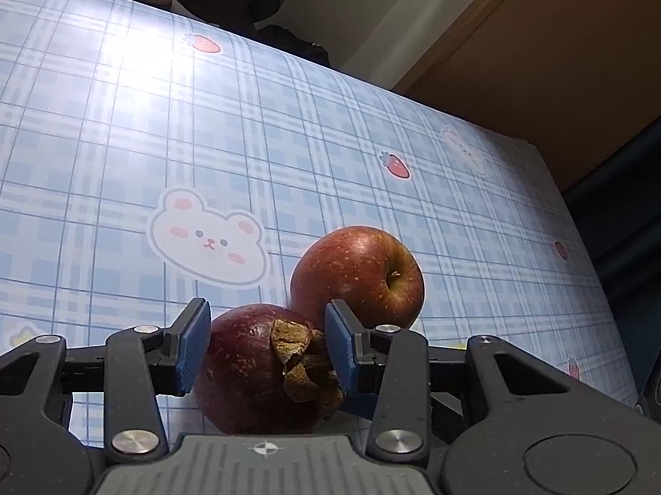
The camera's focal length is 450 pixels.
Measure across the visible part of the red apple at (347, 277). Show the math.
Actual span ≈ 6.5 cm
Opposite edges: (291, 279), (421, 275)
Span in the image = √((421 − 291)² + (279 − 275)²) = 130 px
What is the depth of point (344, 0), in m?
1.134
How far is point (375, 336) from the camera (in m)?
0.107
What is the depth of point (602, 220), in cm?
57.4
